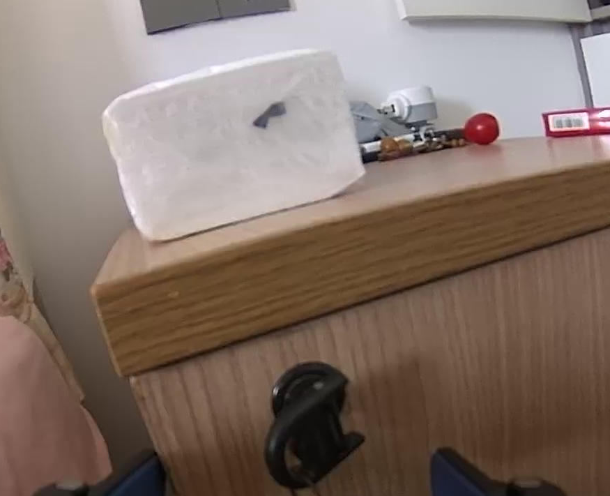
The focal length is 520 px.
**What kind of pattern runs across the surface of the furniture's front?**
It has a wood grain pattern of fine, streaky lines.

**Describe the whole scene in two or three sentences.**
A piece of wooden furniture stands against a pale wall, with a white plastic-wrapped package near the corner of its top. Behind the package are a few small items, including a round red object and a white plug-like object, with part of a red box at the right. A black hook-like fitting is on the front, and pink fabric shows at the lower left.

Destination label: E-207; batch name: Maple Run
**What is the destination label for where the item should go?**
The destination label is E-207.

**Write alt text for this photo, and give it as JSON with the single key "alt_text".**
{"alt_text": "A white wrapped package and small items on top of a wooden cabinet with a black hook-like fitting on its front."}

**Which has the lower depth value, point (x=479, y=358) or the point at (x=309, y=423)?**
point at (x=309, y=423)

